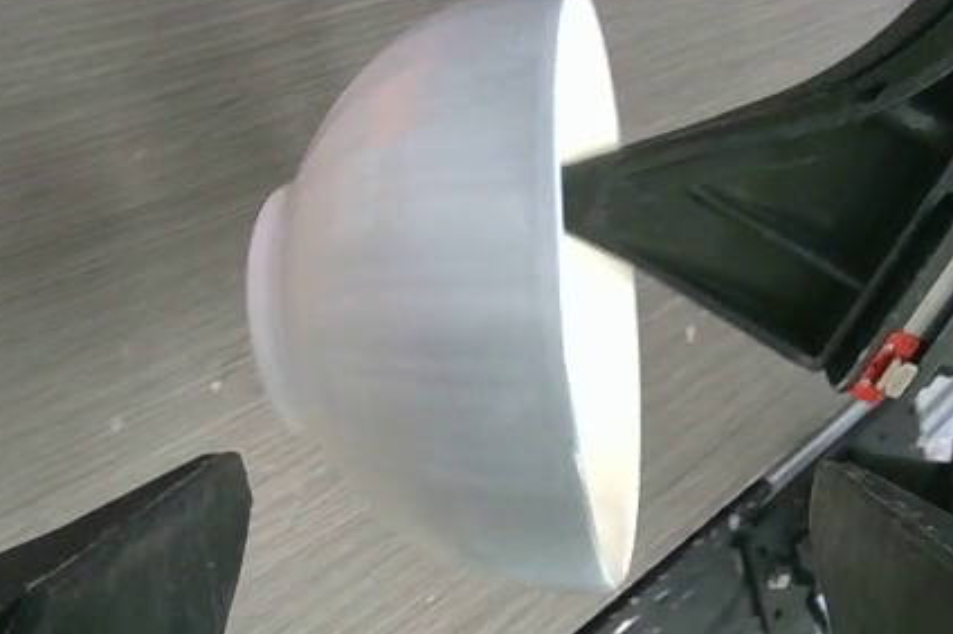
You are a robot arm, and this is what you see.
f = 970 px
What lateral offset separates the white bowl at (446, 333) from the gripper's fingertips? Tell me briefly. Roughly 11 mm left for the white bowl at (446, 333).
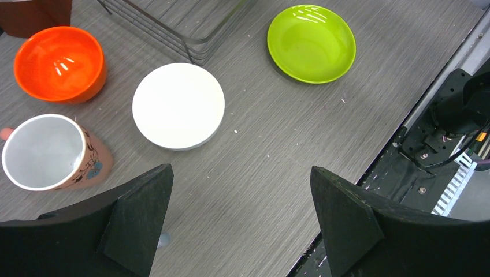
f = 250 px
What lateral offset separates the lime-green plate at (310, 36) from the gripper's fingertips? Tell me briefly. Roughly 119 mm right for the lime-green plate.
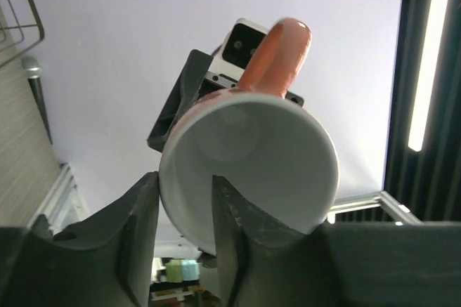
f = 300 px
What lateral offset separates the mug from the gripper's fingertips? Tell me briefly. Roughly 38 mm right for the mug.
